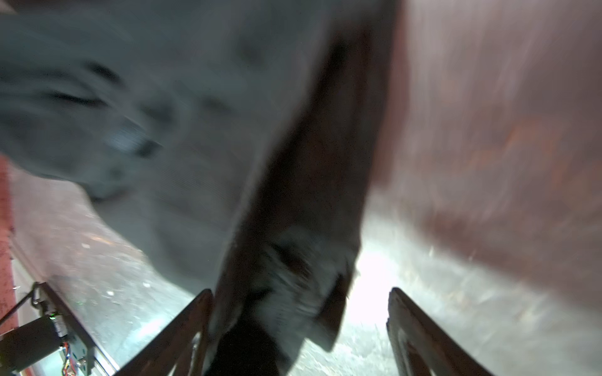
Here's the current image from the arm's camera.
Operator: How far are the gripper fingertips from the black fabric at (x=205, y=111), in inches? Leave out the unit.
Robot: 4.7
